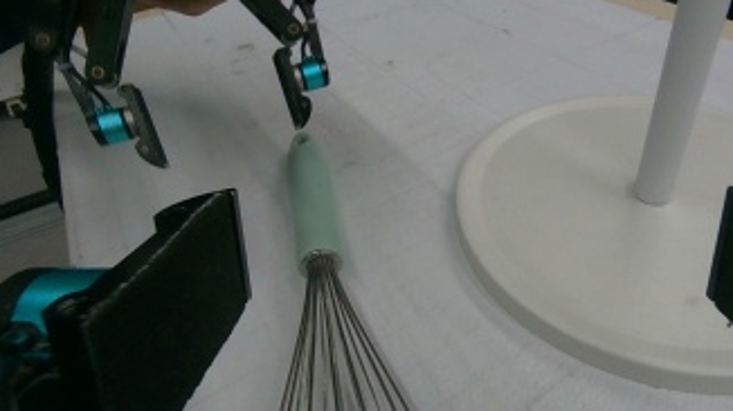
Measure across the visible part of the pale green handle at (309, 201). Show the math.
Physical span ≈ 2.1 cm
Edge pixels: (293, 204), (333, 198)
Apparent span = sqrt((333 - 293)^2 + (204 - 198)^2) = 40 px
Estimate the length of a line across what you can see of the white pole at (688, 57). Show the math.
Physical span ≈ 1.7 cm
Edge pixels: (667, 52), (708, 62)
Apparent span = sqrt((708 - 667)^2 + (62 - 52)^2) = 42 px
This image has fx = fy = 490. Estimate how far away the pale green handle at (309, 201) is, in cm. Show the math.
Distance = focal length * physical span / apparent span = 490 * 2.1 / 40 = 25.7 cm
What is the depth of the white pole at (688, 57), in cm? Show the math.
Distance = focal length * physical span / apparent span = 490 * 1.7 / 42 = 19.8 cm
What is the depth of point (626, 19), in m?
0.466
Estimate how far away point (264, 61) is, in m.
0.448
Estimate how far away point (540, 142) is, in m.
0.301
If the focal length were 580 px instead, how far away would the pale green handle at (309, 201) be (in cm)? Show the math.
Distance = focal length * physical span / apparent span = 580 * 2.1 / 40 = 30.4 cm
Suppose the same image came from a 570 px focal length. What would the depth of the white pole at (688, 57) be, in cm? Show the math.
Distance = focal length * physical span / apparent span = 570 * 1.7 / 42 = 23.1 cm
